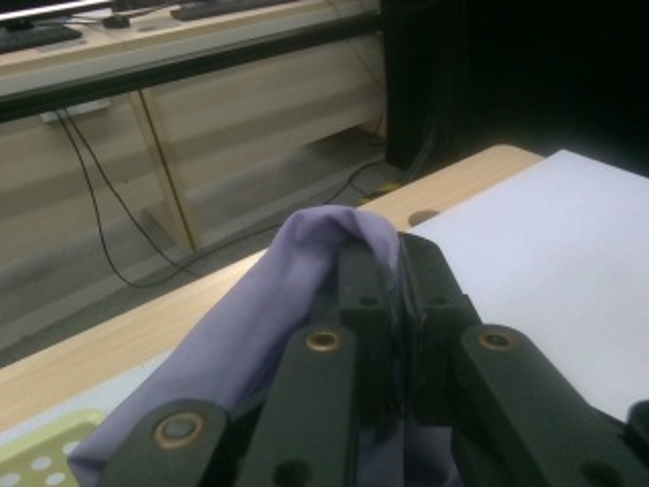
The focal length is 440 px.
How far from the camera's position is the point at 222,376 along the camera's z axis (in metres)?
0.101

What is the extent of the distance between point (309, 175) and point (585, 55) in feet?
3.857

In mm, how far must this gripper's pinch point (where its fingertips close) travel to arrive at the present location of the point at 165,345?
353

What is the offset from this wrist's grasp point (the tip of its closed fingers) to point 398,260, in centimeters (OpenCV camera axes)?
(0.3, -0.3, -0.9)

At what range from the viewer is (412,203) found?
569 mm

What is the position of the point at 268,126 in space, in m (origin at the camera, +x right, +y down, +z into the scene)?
(-0.194, -0.410, 1.558)

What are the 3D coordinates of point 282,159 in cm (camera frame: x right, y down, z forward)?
(-19.3, -39.6, 208.5)

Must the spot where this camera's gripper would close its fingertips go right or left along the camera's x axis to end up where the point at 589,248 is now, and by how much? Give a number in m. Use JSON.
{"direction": "right", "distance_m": 0.256}

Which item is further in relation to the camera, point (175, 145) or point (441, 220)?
point (175, 145)

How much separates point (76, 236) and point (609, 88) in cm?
146.0

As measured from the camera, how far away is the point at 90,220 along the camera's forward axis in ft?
4.288

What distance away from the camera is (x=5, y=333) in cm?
131.8

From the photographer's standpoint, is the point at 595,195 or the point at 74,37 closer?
the point at 595,195

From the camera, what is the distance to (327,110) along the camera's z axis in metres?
1.681

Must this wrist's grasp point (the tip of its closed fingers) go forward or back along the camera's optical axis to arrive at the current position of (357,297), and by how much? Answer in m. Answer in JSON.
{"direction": "back", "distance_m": 0.030}

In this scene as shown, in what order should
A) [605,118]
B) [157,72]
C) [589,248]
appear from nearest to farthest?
[589,248] → [157,72] → [605,118]

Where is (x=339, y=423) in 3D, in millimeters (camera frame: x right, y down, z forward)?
(2, 22, 55)

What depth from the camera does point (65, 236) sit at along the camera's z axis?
1285mm

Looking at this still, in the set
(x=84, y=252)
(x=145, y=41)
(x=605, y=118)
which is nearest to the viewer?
(x=605, y=118)

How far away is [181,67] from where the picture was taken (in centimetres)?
93.6

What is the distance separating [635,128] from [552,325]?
864 mm

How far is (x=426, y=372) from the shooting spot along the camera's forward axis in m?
0.079

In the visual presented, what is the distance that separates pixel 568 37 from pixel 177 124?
1.100 m

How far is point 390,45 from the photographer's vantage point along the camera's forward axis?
1.403 m

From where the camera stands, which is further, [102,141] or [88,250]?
[88,250]

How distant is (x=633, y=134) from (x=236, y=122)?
44.54 inches

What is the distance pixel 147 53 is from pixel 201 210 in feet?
2.185
